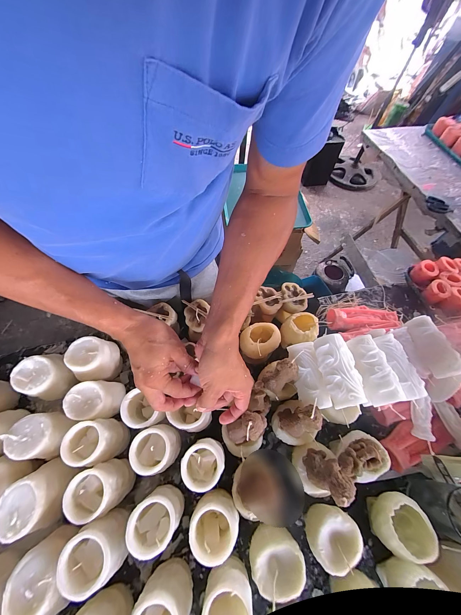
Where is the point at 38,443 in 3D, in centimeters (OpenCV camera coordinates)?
(-28.2, 20.0, 33.3)

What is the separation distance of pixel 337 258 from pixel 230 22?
4.638ft

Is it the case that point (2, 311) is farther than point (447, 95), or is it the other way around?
point (447, 95)

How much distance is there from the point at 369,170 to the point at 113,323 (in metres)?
2.220

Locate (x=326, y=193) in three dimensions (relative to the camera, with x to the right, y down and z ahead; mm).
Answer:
(763, -907, 1804)

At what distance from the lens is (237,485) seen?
1.153ft

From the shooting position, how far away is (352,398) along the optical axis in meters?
0.328

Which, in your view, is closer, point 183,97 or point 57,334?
point 183,97

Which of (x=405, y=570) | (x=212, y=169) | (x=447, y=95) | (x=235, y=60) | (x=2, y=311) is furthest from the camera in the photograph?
(x=447, y=95)

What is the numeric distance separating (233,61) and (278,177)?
0.164 meters

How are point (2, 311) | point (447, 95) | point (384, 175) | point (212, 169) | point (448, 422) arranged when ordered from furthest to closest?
point (447, 95)
point (2, 311)
point (384, 175)
point (448, 422)
point (212, 169)

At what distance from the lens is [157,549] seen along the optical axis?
0.281 metres

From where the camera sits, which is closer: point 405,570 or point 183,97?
point 183,97

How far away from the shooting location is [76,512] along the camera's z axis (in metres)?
0.306

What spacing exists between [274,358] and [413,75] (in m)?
2.411

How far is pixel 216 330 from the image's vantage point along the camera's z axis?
307 mm

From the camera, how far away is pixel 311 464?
344 millimetres

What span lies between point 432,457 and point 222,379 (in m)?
0.411

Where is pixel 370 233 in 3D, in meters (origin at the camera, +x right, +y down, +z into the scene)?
(1.004, -0.528, 1.627)

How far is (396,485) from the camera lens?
16.44 inches

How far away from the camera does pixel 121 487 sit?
1.146 ft

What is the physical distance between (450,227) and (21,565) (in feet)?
3.999

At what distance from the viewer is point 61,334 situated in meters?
1.223
